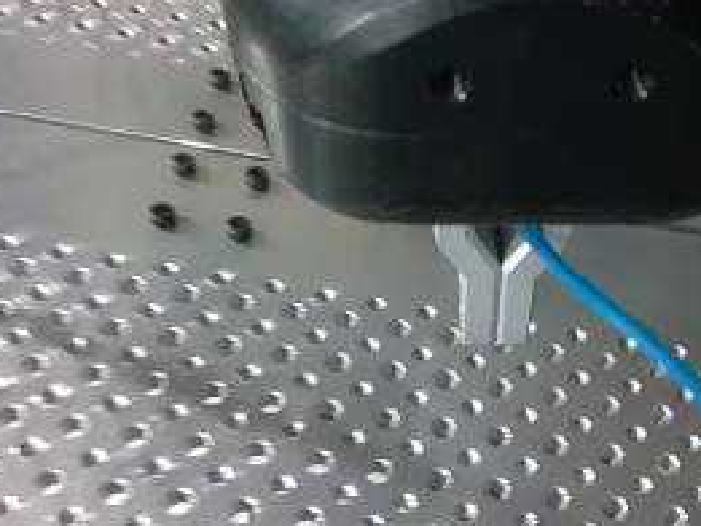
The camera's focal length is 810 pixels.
The z-distance from the camera to point (146, 202) is 34.2 cm.
Point (210, 189) sits 34.9 cm from the camera.
Of point (632, 508) and point (275, 301), the more remote from the camera is point (275, 301).
